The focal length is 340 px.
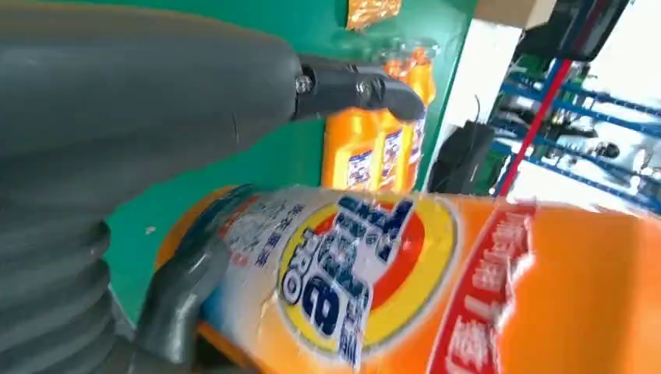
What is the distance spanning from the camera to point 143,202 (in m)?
0.283

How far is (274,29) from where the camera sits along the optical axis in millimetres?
322

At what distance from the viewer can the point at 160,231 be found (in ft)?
1.008

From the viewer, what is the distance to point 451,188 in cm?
100.3

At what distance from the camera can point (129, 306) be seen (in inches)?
12.21
